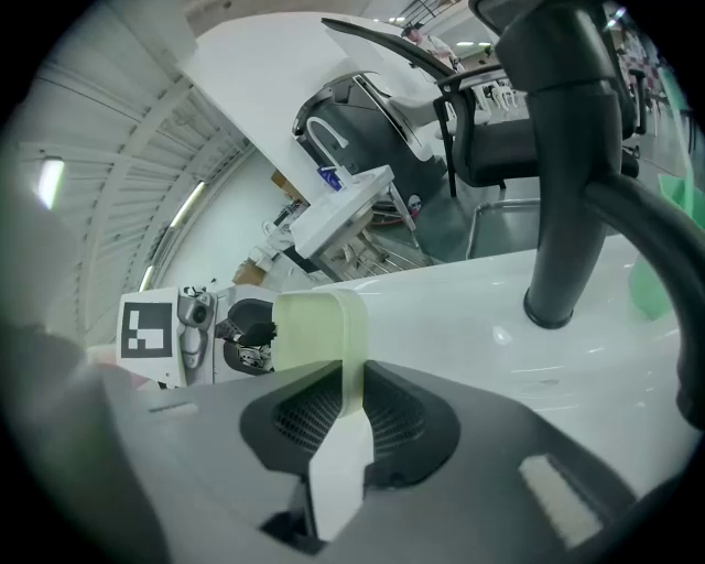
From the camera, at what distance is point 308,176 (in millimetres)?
1215

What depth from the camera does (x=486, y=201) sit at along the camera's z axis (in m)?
0.81

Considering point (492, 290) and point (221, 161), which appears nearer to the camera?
point (492, 290)

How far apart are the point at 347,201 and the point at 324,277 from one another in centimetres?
145.2

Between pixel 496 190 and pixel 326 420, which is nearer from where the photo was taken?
pixel 326 420

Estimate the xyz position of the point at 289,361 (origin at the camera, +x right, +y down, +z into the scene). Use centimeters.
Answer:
(-6.3, 8.0, 13.9)

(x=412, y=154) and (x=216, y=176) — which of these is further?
(x=216, y=176)

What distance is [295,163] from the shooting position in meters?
1.13

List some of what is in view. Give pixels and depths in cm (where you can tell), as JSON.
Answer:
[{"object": "faucet", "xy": [562, 166]}, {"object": "dish", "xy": [317, 329], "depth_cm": 12.5}]

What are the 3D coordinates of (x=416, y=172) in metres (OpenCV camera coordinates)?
(0.434, -0.746, 1.028)

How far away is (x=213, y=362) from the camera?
0.12 m

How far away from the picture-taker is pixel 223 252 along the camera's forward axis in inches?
151.03

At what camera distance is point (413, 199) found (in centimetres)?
107.8

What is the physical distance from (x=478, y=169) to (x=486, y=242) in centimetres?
46.8

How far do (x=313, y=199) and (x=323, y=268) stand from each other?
0.98 metres

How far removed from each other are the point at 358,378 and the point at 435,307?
0.11 m

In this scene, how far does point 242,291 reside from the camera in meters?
0.17

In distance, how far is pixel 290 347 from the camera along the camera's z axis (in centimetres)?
14.1
